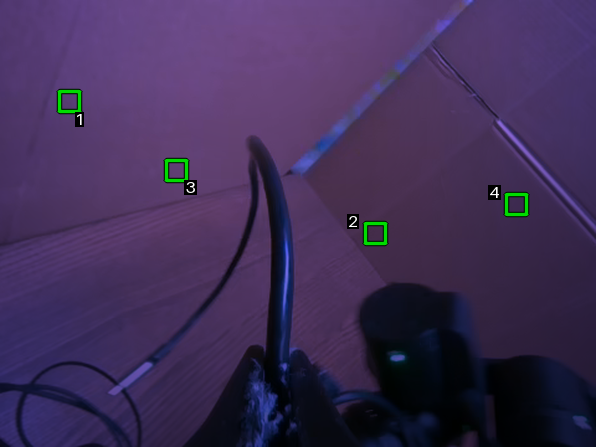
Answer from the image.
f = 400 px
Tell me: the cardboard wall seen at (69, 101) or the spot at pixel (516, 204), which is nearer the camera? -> cardboard wall seen at (69, 101)
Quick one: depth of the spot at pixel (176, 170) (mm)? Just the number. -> 668
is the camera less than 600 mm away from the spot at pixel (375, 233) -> No
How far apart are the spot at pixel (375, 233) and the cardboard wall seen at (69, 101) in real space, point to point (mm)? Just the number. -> 796
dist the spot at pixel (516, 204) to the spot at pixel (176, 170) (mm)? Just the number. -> 690
